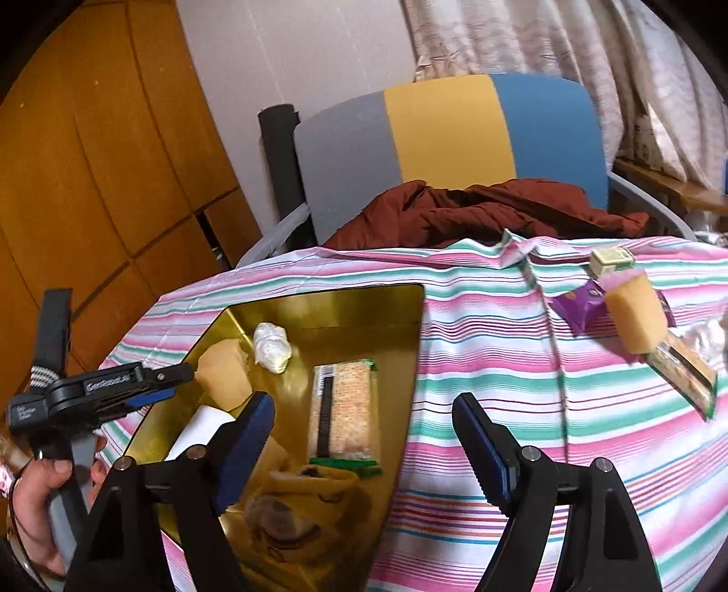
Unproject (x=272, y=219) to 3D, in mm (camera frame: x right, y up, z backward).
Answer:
(-496, 549, -1424)

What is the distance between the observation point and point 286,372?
0.30 m

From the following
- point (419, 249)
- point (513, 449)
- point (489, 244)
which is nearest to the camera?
point (513, 449)

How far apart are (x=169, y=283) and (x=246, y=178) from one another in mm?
728

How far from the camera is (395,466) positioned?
0.623 feet

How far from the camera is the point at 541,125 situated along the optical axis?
0.60 m

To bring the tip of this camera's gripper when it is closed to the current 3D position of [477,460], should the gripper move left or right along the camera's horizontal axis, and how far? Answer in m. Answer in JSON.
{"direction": "right", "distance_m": 0.040}

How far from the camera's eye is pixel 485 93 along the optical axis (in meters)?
0.61

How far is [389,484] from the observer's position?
7.09 inches

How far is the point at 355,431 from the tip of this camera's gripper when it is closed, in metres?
0.09

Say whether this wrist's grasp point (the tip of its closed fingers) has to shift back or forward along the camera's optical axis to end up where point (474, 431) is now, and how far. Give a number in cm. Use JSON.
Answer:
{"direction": "back", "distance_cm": 3.9}

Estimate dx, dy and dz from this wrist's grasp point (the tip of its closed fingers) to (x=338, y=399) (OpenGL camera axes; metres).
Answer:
(-0.021, -0.030, -0.096)

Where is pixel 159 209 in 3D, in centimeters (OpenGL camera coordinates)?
(-80.6, 43.4, -83.6)

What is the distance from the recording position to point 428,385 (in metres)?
0.24

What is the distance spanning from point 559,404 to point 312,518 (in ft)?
0.64

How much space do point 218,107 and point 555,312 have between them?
163.5 centimetres

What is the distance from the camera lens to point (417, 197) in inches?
22.68

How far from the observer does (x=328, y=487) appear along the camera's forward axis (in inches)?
5.47

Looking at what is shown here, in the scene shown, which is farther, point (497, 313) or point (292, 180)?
point (292, 180)

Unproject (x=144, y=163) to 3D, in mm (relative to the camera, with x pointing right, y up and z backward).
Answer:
(-859, 615, -724)

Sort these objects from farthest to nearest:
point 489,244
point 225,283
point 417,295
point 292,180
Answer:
point 292,180, point 225,283, point 489,244, point 417,295

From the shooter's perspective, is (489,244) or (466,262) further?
(489,244)

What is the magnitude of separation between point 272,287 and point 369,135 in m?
0.68

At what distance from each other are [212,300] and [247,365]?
12.56 inches

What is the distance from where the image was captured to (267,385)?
29.6 centimetres

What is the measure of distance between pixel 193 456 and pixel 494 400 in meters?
0.20
